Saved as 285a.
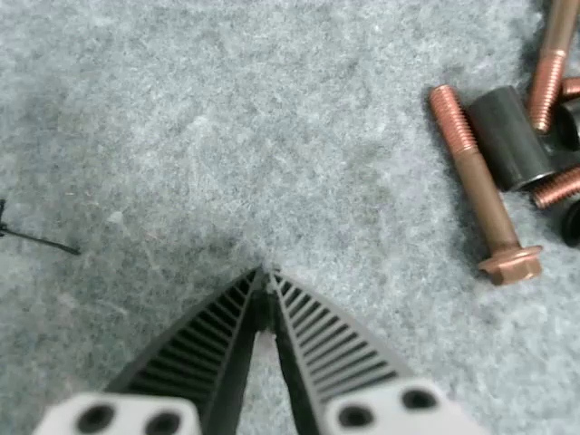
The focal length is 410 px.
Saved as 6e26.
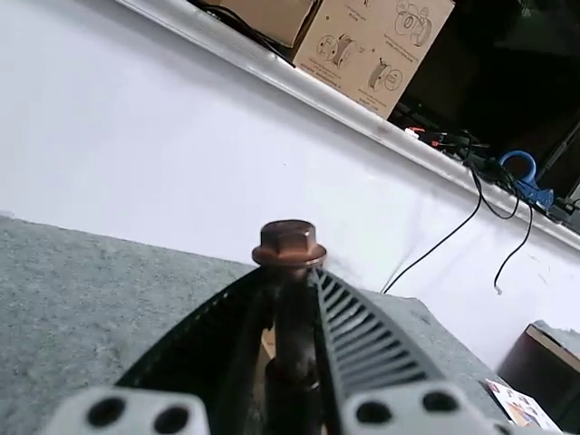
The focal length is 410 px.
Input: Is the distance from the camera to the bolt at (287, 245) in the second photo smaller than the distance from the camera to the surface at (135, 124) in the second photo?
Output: Yes.
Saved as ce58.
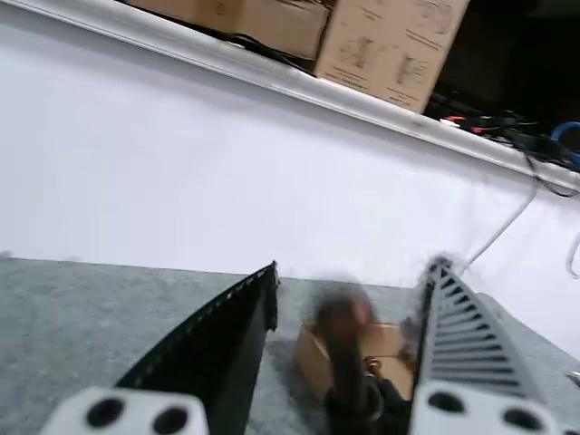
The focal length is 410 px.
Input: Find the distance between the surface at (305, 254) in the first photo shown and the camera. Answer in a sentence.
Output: The distance from the camera to the surface at (305, 254) in the first photo shown is 5.9 inches.
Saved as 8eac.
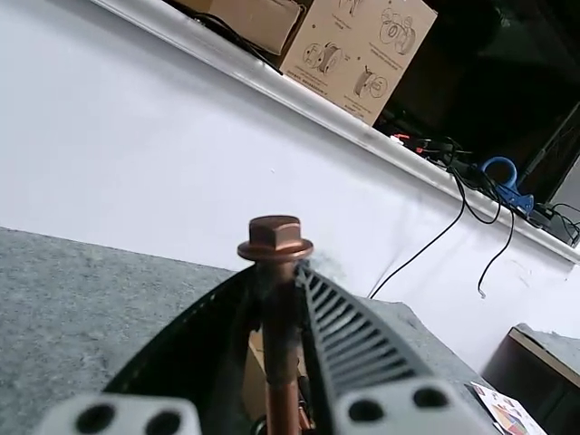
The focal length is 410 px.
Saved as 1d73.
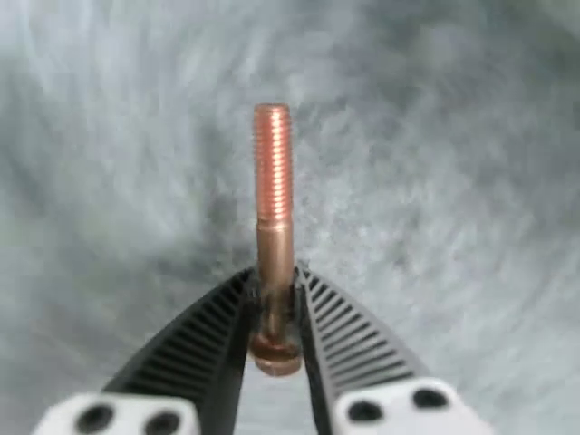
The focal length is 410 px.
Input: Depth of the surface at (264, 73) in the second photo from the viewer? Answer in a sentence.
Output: The camera is separated from the surface at (264, 73) in the second photo by 18.3 inches.
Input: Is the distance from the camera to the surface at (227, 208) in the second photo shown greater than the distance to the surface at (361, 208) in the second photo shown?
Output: No.
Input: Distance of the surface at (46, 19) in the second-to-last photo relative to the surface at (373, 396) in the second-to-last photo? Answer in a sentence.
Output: The surface at (373, 396) in the second-to-last photo and the surface at (46, 19) in the second-to-last photo are 16.2 inches apart.
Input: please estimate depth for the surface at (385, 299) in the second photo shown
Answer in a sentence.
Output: The camera is separated from the surface at (385, 299) in the second photo shown by 28.7 inches.
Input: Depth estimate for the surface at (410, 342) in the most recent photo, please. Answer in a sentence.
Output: The image puts the surface at (410, 342) in the most recent photo at a depth of 5.4 inches.
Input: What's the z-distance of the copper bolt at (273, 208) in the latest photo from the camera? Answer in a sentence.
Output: The camera sees the copper bolt at (273, 208) in the latest photo at a depth of 4.3 inches.
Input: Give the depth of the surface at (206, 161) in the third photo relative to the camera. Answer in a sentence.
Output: The surface at (206, 161) in the third photo lies at roughly 18.2 inches from the camera.
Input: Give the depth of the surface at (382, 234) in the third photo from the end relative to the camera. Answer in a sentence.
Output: The surface at (382, 234) in the third photo from the end sits 24.5 inches from the camera.
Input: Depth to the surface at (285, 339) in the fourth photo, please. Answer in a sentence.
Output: From the lens, the surface at (285, 339) in the fourth photo is about 5.0 inches away.
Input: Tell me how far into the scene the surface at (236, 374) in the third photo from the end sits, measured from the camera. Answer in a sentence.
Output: The camera sees the surface at (236, 374) in the third photo from the end at a depth of 3.7 inches.
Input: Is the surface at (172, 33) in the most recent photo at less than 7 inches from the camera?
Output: Yes.
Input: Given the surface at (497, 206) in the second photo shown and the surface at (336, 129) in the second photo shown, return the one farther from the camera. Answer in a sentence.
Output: Given the surface at (497, 206) in the second photo shown and the surface at (336, 129) in the second photo shown, the farther one from the lens is the surface at (497, 206) in the second photo shown.
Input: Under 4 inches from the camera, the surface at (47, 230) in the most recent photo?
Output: No.
